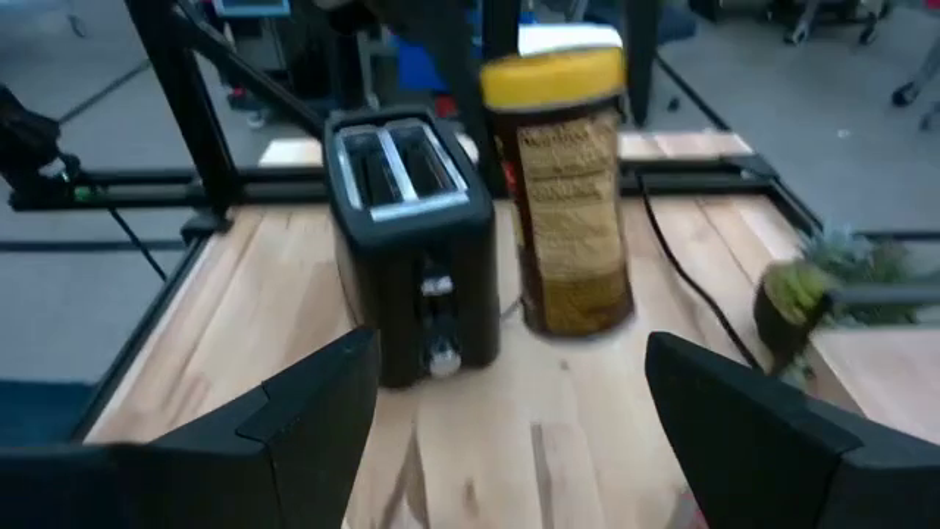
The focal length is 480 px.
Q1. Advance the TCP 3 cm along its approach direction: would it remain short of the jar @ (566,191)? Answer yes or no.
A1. Yes

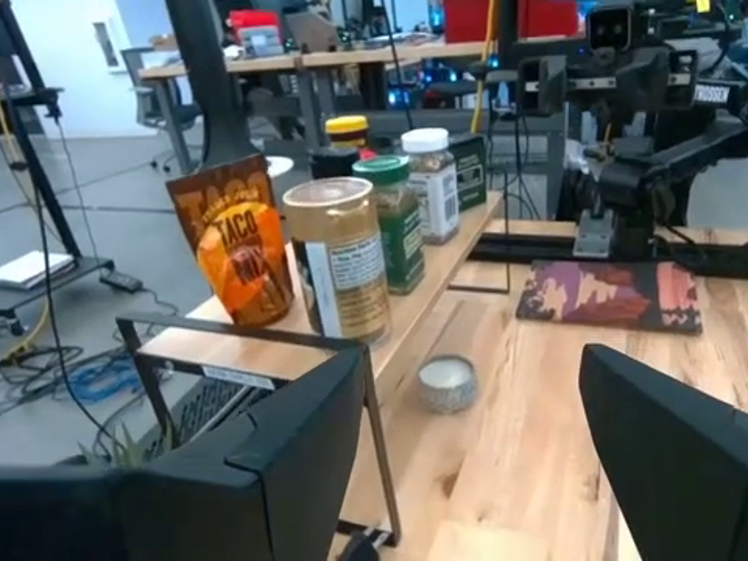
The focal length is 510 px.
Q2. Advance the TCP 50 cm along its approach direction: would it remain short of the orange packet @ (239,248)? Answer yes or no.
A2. No

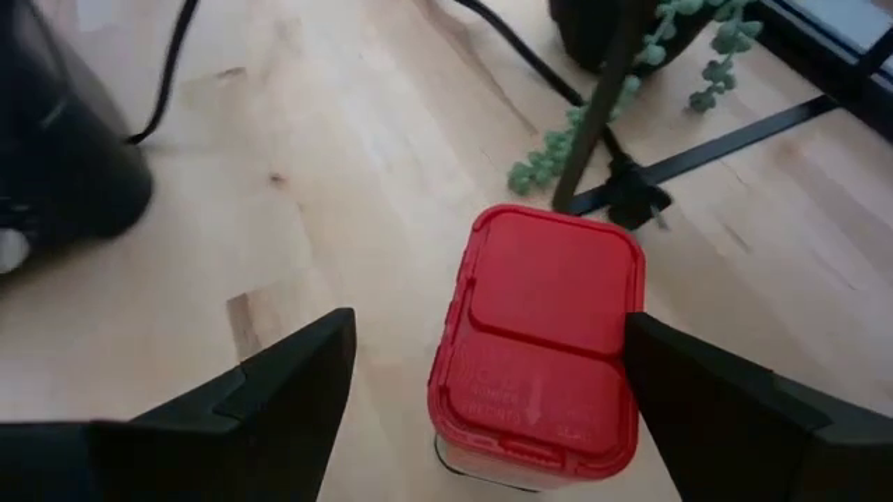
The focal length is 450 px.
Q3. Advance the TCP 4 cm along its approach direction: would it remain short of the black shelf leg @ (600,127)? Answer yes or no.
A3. Yes

